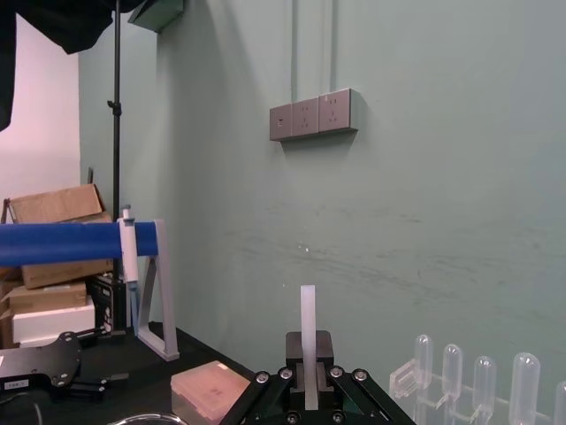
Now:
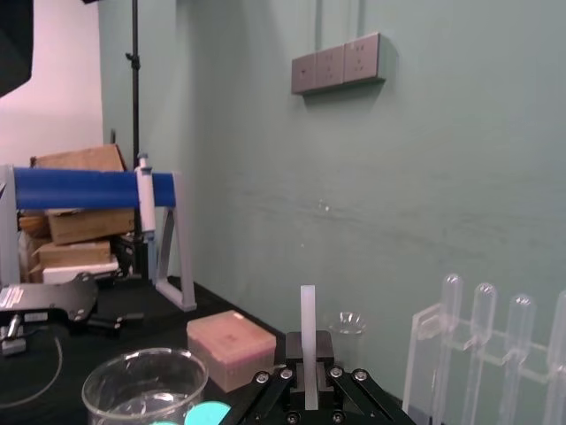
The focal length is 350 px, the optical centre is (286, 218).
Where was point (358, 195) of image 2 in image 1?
[336, 237]
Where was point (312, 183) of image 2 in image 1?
[292, 225]
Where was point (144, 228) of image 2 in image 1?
[127, 279]
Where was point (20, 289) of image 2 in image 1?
[1, 355]
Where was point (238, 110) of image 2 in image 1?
[218, 153]
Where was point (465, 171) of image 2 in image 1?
[435, 216]
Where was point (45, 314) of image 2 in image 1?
[26, 381]
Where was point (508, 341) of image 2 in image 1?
[476, 398]
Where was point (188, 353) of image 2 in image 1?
[177, 419]
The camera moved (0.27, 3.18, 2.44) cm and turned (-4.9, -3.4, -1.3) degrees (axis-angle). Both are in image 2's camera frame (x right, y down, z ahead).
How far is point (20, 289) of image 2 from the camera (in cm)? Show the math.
Same point in image 1: (1, 355)
Lens distortion: small
Corrected for the turn = (1, 355) rotated by (4.9, 3.4, 1.3) degrees = (39, 311)
Parallax in y = 311 - 289 = 22 px
Pixels from centre = 311 - 218 = 93 px
Depth = (focal length · move down - pixels from centre · move ahead) / parallax = (350 · 3.18 - 93 · 2.44) / 22 = (1113 - 226.92) / 22 = 886.08 / 22 = 40.3 cm
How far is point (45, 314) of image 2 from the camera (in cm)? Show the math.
Same point in image 1: (26, 381)
Lens distortion: small
Corrected for the turn = (26, 381) rotated by (4.9, 3.4, 1.3) degrees = (62, 335)
Parallax in y = 335 - 314 = 21 px
Pixels from centre = 335 - 218 = 117 px
Depth = (focal length · move down - pixels from centre · move ahead) / parallax = (350 · 3.18 - 117 · 2.44) / 21 = (1113 - 285.48) / 21 = 827.52 / 21 = 39.4 cm
